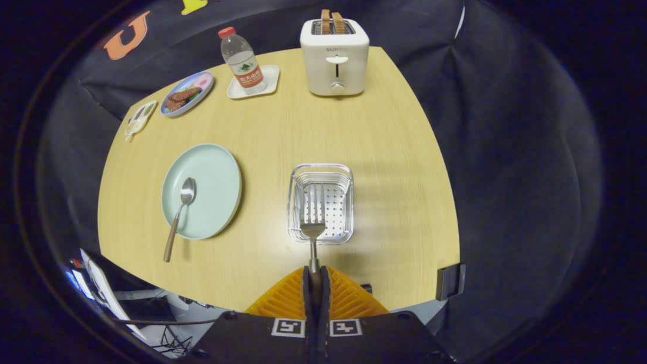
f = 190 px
Can you tell if the spot at column 169, row 120 is closer to the camera than the counter at pixel column 384, row 146?
a: Yes
b: No
b
How far back from the lens is the spoon at pixel column 188, row 191?
a: 50.2 cm
b: 31.0 cm
b
I'm trying to tell which is farther from the camera, the spot at column 291, row 91 or the plate at pixel column 214, row 178.
a: the plate at pixel column 214, row 178
b: the spot at column 291, row 91
b
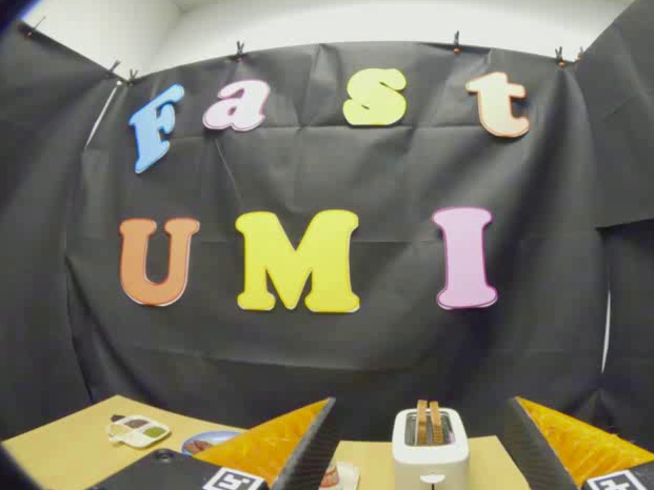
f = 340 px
Can you tell if the white toaster at pixel column 431, row 471 is closer to the camera than the booth wall at pixel column 378, row 353?
a: No
b: Yes
b
How far back from the lens is the spot at column 517, row 391?
a: 35.9 cm
b: 71.3 cm
b
I'm trying to tell which is farther from the camera, the spot at column 270, row 370 or the spot at column 506, row 480.
a: the spot at column 270, row 370
b: the spot at column 506, row 480
a
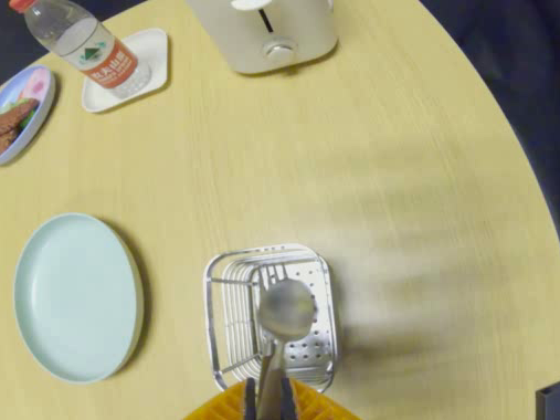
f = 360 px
Can you tell if the small white tray at pixel column 149, row 53 is closer to the camera than the pale blue plate at pixel column 77, row 297?
a: Yes
b: No
b
How far back from the lens is the spot at column 91, row 96?
a: 42.8 cm
b: 25.0 cm
a
I'm trying to tell which is farther from the camera, the spot at column 465, row 289 or the spot at column 276, row 196.
a: the spot at column 465, row 289
b: the spot at column 276, row 196
b
